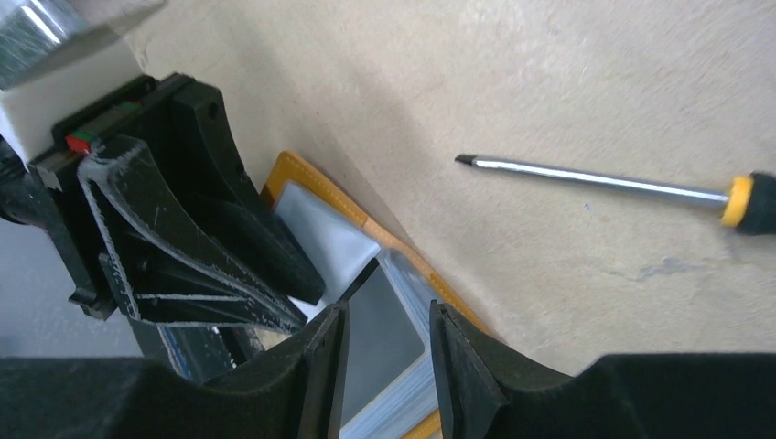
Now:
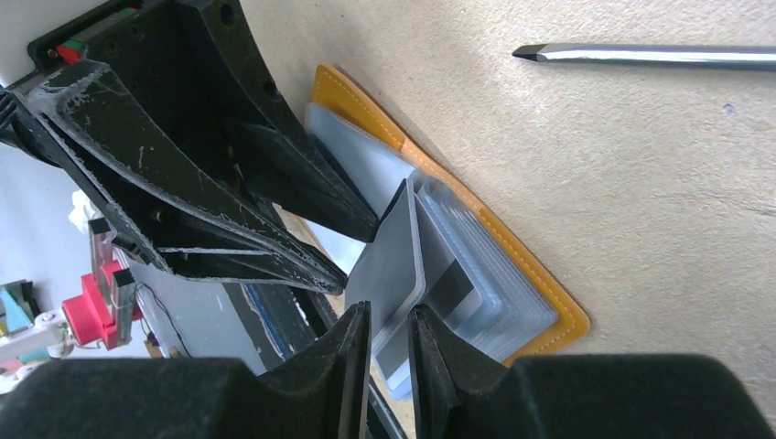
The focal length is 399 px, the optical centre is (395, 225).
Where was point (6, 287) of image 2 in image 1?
out of view
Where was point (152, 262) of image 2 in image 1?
[120, 308]
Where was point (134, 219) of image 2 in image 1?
[125, 268]
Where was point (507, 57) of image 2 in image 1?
[449, 160]
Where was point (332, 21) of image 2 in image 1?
[308, 116]
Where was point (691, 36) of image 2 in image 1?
[564, 161]
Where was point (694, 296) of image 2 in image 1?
[576, 332]
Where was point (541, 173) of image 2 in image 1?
[472, 243]
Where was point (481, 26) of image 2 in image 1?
[431, 137]
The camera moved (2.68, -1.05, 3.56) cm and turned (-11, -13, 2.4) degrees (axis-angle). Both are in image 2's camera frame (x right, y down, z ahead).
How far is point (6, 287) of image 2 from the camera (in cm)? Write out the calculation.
Same point in image 1: out of view, so can't triangulate
Estimated depth ~ 214.1 cm
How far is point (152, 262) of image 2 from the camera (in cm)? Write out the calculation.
Same point in image 1: (120, 308)
Lens distortion: small
With the camera's turn undone = (120, 308) rotated by (11, 13, -2.4) degrees = (243, 233)
Shift in x = 243 - 152 = 91 px
Pixels from centre = 243 - 395 = -152 px
Depth = (focal length * move right - pixels from centre * move ahead) / shift = (399 * 2.68 - (-152) * 3.56) / 91 = (1069.32 - (-541.12)) / 91 = 1610.44 / 91 = 17.7 cm
